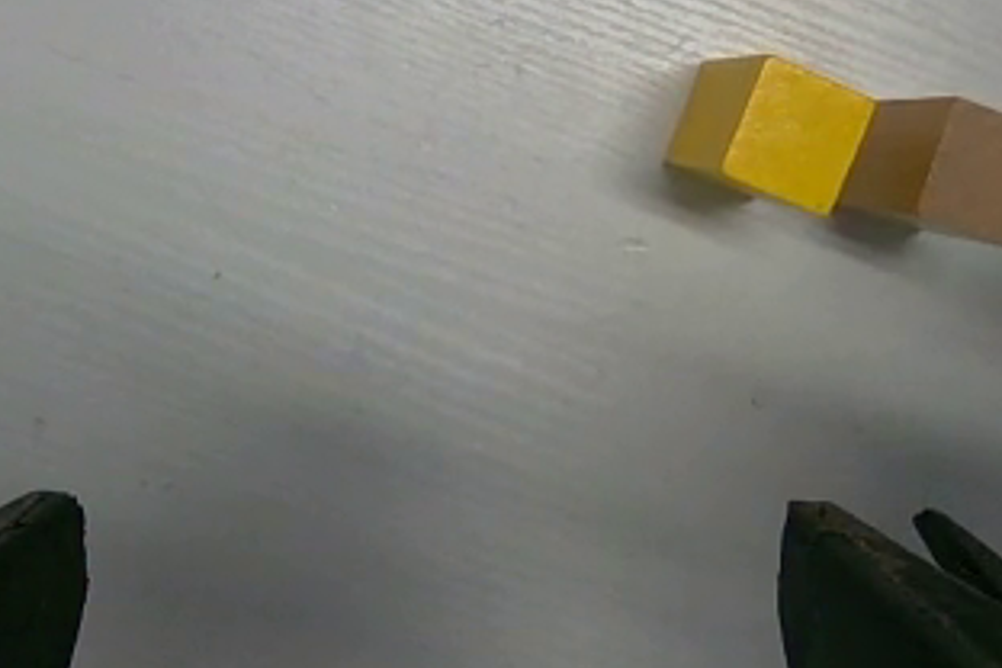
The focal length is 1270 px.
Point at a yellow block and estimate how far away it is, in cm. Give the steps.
Pixel: (769, 130)
Opposite edges: (749, 189), (794, 66)
Span in the image = sqrt((794 - 749)^2 + (189 - 66)^2) = 131 px
Physical span: about 2.5 cm
Distance from the camera = focal length * physical span / span in the image = 1270 * 2.5 / 131 = 24.2 cm
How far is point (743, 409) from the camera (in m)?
0.31
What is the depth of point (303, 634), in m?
0.31
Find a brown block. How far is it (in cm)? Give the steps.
Pixel: (949, 165)
Opposite edges: (936, 228), (969, 101)
Span in the image = sqrt((969 - 936)^2 + (228 - 101)^2) = 131 px
Physical span: about 2.5 cm
Distance from the camera = focal length * physical span / span in the image = 1270 * 2.5 / 131 = 24.2 cm
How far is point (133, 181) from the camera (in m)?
0.29
